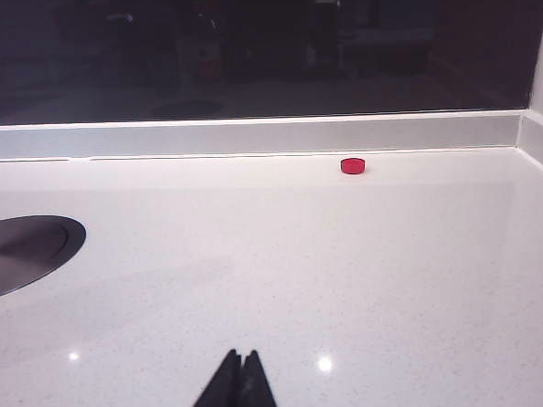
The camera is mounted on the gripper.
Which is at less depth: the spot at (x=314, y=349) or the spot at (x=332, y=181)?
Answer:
spot at (x=314, y=349)
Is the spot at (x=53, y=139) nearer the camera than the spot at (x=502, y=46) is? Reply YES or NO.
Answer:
NO
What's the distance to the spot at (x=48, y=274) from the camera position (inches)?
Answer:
14.4
